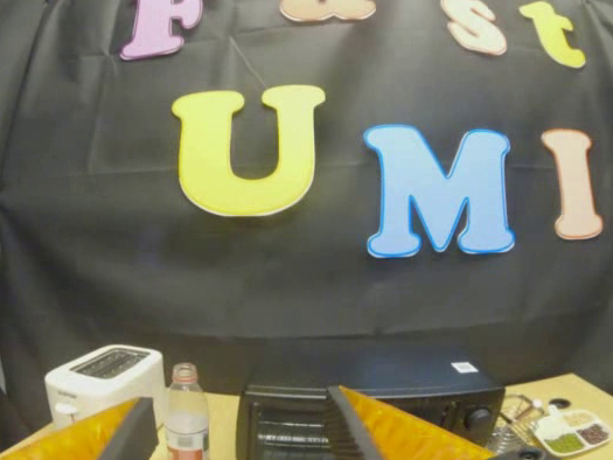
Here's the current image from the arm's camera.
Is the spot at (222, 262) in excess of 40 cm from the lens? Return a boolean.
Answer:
true
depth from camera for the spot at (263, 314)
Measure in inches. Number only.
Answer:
30.7
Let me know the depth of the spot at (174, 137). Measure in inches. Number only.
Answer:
31.6
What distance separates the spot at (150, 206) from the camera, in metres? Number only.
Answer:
0.788
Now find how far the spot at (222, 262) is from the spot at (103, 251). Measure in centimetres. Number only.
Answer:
29.2
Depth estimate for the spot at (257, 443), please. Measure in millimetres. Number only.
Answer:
442
